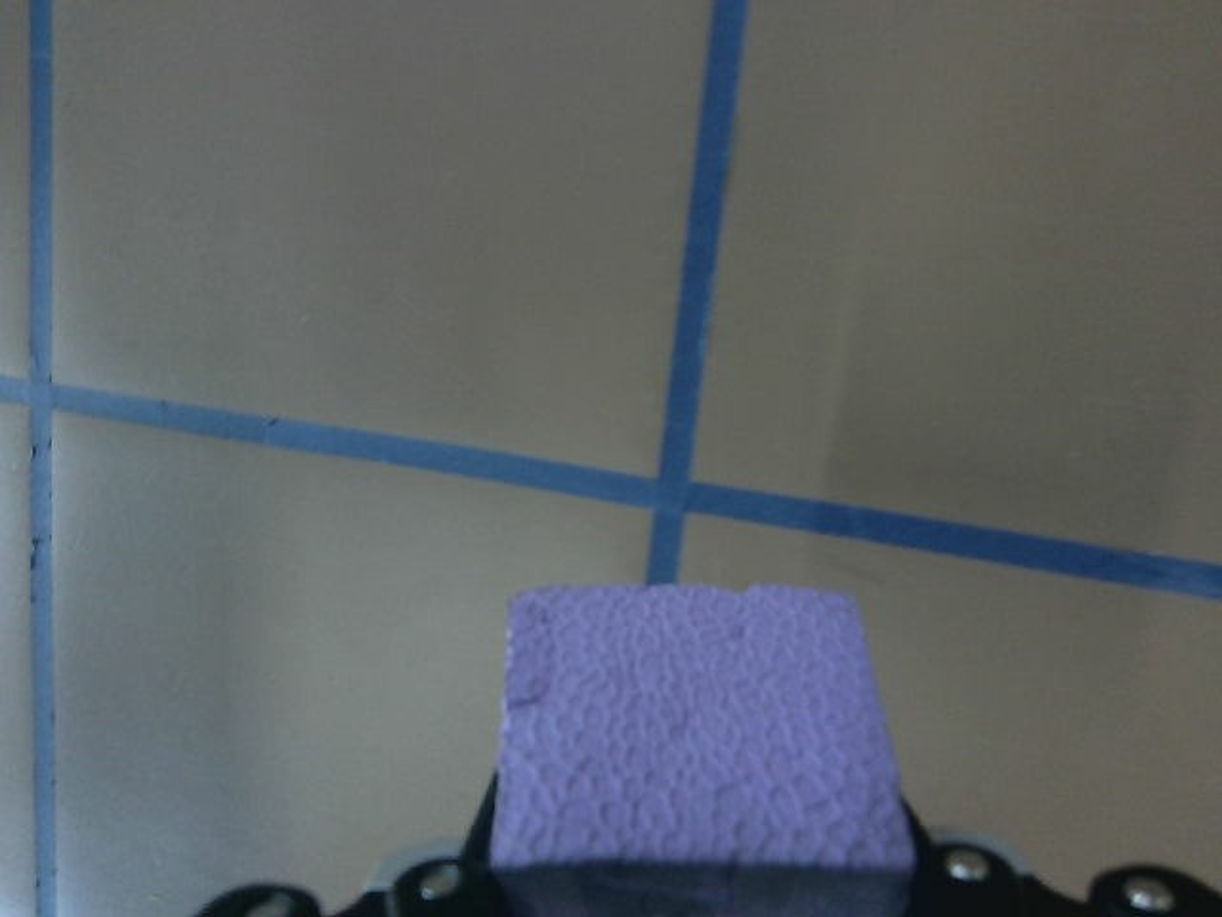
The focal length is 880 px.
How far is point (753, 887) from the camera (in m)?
0.12
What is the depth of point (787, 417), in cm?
26.4
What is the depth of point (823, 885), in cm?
11.3
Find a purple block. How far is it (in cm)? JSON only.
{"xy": [694, 725], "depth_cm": 12.5}
